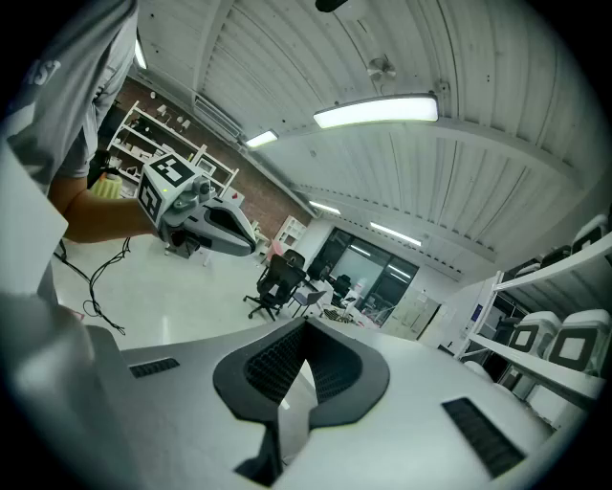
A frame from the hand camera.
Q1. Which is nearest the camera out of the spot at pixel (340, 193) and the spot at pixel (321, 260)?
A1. the spot at pixel (340, 193)

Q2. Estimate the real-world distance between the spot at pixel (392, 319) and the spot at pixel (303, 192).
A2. 451 cm

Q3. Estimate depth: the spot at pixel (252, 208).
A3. 444 cm

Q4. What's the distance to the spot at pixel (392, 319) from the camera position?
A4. 325 cm

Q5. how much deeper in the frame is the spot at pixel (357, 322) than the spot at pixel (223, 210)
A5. 376 cm

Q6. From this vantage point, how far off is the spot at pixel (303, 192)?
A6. 444 cm

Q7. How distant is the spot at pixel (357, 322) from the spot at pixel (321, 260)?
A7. 248 cm

